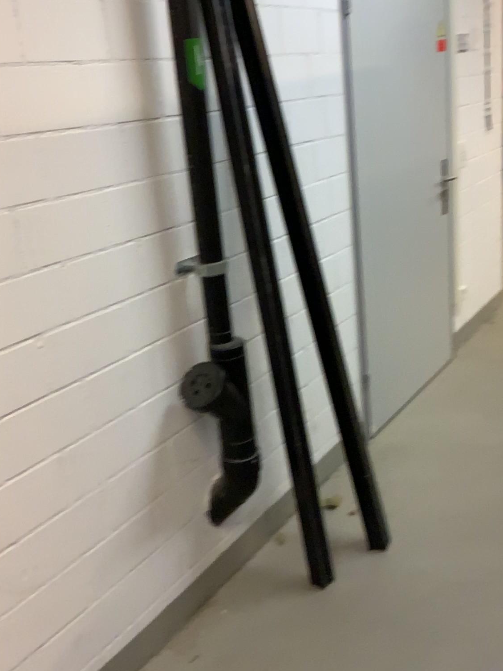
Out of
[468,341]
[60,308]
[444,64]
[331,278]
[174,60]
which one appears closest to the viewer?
[60,308]

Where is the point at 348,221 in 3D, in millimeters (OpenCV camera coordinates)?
(381, -450, 2789)

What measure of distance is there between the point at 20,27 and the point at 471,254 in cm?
306

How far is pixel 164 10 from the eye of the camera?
1.85 m

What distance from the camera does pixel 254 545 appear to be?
2516mm

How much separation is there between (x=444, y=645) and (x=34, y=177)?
165cm

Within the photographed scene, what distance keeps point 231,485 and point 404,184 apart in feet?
5.42

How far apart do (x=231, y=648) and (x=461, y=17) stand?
3.17 meters

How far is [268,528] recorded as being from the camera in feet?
8.46

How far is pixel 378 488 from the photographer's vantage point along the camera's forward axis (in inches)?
111

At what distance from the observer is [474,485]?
2765 mm

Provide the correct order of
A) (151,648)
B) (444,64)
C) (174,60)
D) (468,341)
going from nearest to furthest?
(174,60)
(151,648)
(444,64)
(468,341)

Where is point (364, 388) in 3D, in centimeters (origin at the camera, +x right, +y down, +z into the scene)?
(49, 23, 307)

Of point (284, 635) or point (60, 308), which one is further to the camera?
point (284, 635)

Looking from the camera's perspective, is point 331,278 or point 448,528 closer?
point 448,528

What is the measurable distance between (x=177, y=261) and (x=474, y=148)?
8.38 ft

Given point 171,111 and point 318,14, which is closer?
point 171,111

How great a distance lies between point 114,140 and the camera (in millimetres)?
1766

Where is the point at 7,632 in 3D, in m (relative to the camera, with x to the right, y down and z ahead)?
(-0.56, 0.67, 1.68)

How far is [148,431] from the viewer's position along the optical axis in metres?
2.00

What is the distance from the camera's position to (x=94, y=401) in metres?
1.81

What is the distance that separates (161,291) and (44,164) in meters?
0.51

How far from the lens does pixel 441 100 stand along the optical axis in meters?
3.50
